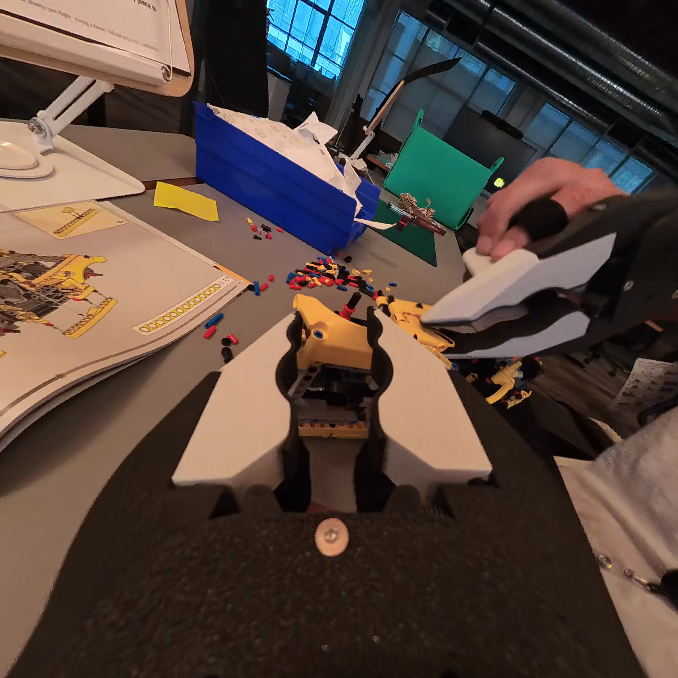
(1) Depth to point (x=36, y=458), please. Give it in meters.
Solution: About 0.15 meters.
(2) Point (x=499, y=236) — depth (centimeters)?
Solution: About 18 centimeters.
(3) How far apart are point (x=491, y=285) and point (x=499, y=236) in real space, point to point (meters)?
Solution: About 0.05 meters.
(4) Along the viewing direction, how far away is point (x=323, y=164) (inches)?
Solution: About 19 inches.
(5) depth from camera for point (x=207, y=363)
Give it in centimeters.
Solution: About 23 centimeters.
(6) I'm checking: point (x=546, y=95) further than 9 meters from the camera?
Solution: No.
